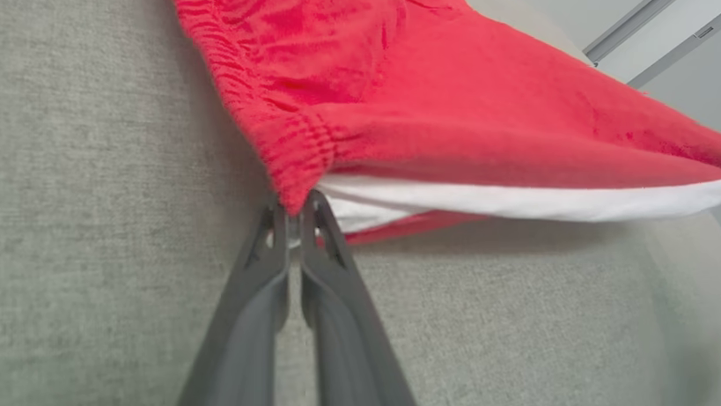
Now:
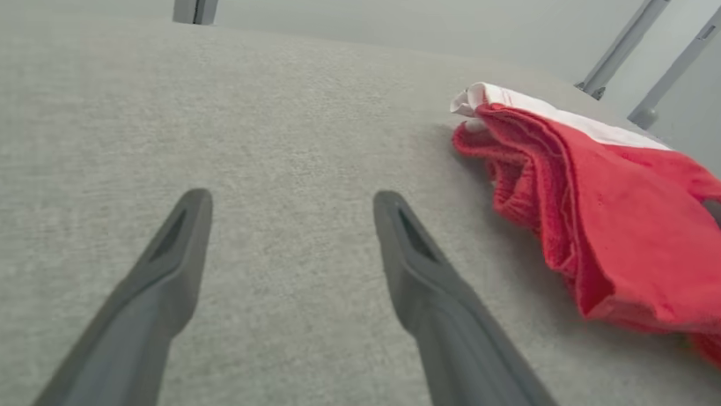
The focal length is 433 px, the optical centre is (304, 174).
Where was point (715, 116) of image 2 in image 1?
[691, 109]
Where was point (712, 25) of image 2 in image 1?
[719, 25]
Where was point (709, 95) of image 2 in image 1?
[693, 89]
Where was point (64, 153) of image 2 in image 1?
out of view
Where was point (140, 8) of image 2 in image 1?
out of view
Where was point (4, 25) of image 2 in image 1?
out of view
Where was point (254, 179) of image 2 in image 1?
out of view
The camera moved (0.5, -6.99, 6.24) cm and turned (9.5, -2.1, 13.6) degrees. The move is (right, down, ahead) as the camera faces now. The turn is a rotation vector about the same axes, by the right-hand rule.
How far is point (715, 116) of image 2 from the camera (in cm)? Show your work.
Match in image 1: (691, 109)
Lens distortion: too large to triangulate
Depth by eye ~ 79.4 cm
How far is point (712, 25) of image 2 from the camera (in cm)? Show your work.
Match in image 1: (719, 25)
Lens distortion: too large to triangulate
Depth by eye ~ 79.6 cm
